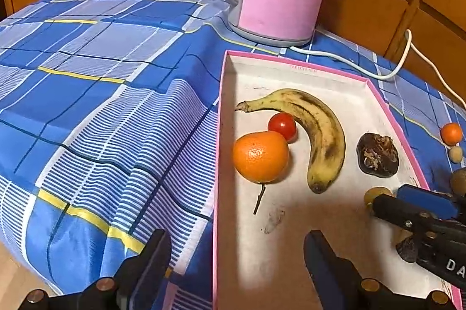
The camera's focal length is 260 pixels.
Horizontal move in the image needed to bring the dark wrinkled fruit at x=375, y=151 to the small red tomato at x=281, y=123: left.
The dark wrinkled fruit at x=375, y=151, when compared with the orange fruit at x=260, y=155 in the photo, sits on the right.
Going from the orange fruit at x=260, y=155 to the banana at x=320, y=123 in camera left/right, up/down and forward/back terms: 5.9 cm right, 3.1 cm up and 4.5 cm forward.
